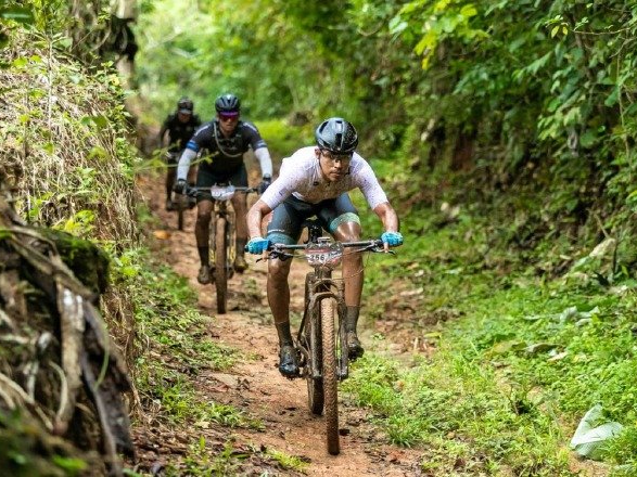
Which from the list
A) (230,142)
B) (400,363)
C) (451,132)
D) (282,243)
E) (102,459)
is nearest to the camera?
(102,459)

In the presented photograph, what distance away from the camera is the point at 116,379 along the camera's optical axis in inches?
153

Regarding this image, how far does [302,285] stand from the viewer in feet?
39.5

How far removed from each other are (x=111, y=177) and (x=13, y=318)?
9.72 feet

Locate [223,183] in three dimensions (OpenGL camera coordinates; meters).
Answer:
(-1.08, 0.62, -10.74)

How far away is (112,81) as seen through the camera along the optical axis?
7.52 metres

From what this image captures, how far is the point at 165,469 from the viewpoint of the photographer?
4.86m

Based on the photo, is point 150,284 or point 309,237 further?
point 150,284

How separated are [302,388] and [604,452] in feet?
9.06

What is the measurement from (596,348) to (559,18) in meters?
2.63

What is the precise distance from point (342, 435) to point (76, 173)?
2557 mm

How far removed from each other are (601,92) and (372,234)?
4941mm

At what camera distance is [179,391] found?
258 inches

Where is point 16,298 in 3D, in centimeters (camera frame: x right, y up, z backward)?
(-122, -24, -383)

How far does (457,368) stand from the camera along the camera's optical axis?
784 cm

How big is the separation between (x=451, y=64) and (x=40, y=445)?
9649 millimetres

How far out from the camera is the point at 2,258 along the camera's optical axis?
3909 mm

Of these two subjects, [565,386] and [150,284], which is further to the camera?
[150,284]

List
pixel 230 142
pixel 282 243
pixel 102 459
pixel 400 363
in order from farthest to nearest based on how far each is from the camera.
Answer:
pixel 230 142
pixel 400 363
pixel 282 243
pixel 102 459

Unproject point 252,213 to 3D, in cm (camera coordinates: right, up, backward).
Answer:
(-46, 18, -658)

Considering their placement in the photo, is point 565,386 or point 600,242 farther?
point 600,242

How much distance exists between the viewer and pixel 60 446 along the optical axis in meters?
3.09

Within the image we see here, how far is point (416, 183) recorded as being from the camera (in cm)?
1525
